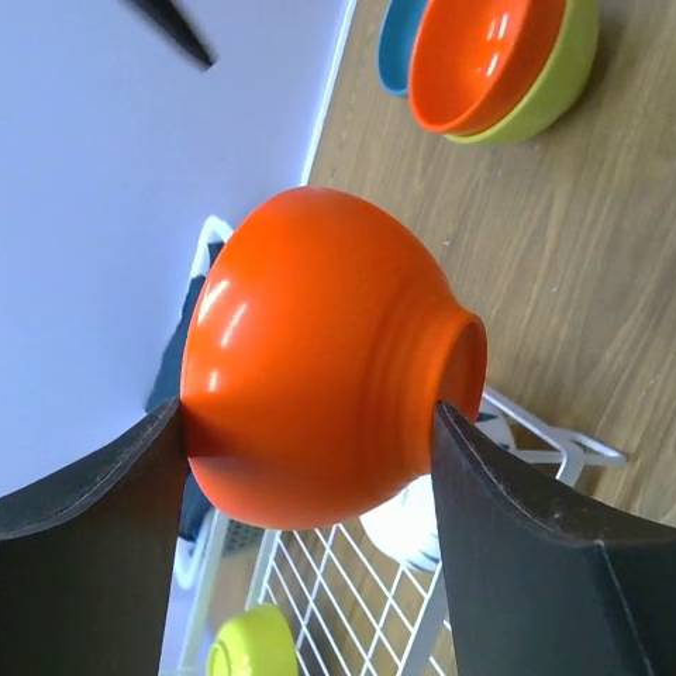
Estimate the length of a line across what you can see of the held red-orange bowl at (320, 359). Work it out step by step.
Physical size ~ 8.2 cm
Opposite edges: (221, 249), (405, 487)
Size in pixels = sqrt((405 - 221)**2 + (487 - 249)**2) = 301 px
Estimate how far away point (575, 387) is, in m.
0.31
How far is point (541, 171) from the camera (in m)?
0.35
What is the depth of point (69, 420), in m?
0.70
